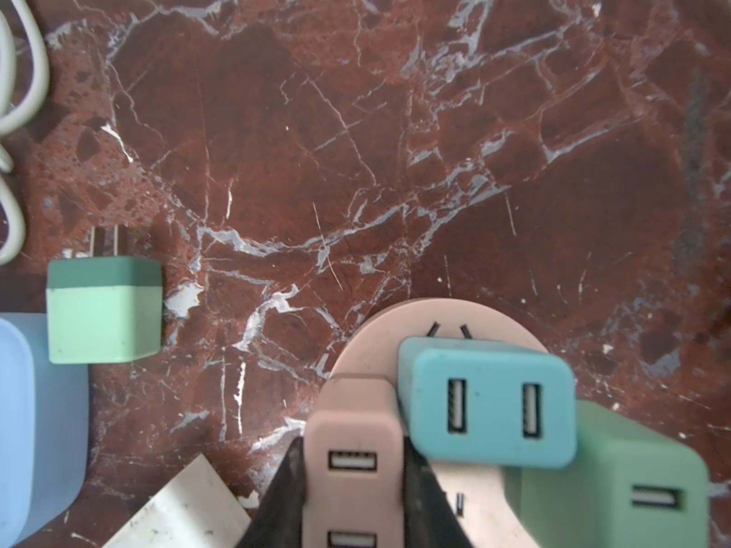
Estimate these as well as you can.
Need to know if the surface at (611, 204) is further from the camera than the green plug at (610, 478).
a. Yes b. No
a.
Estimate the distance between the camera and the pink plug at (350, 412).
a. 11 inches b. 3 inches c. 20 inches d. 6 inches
b.
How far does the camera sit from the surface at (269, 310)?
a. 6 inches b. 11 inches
a.
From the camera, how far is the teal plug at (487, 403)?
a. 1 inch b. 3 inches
b.
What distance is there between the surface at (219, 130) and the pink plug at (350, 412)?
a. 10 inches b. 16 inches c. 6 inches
c.
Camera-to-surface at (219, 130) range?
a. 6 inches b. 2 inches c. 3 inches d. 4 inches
a.
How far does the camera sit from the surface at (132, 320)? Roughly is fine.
5 inches.
